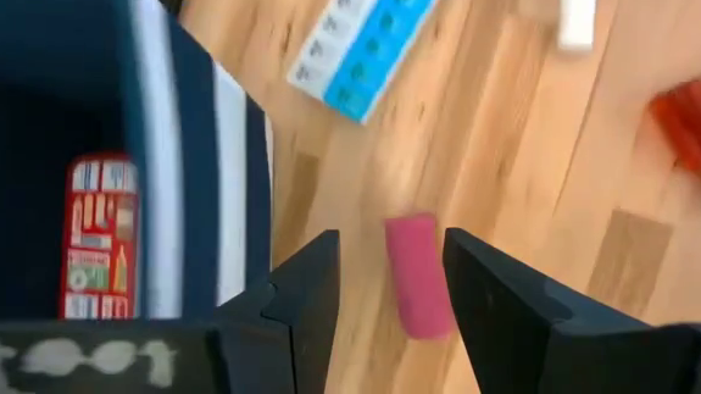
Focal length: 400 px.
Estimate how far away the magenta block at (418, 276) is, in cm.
34.2
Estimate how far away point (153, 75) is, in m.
0.189
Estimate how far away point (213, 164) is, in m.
0.259
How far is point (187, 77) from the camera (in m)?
0.225
